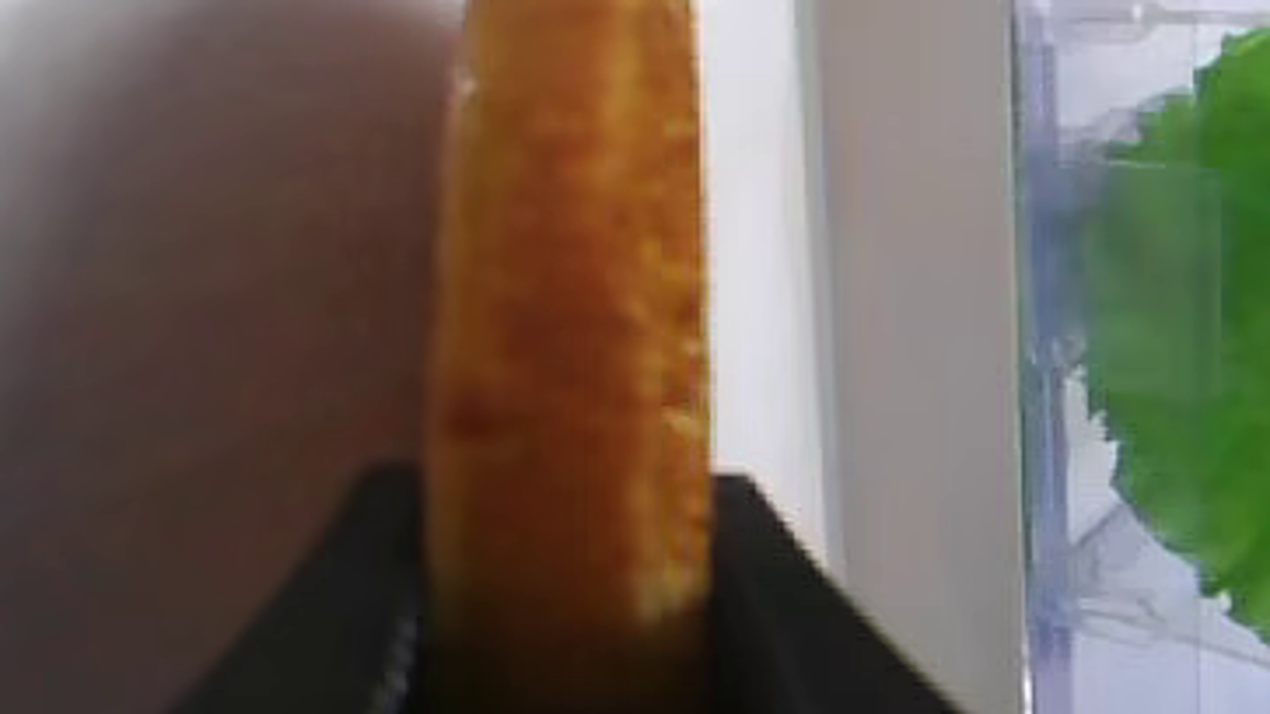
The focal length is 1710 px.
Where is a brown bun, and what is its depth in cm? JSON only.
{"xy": [568, 446], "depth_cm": 9.8}
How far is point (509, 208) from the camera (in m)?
0.103
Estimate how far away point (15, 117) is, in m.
0.142
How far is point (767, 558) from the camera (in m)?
0.101
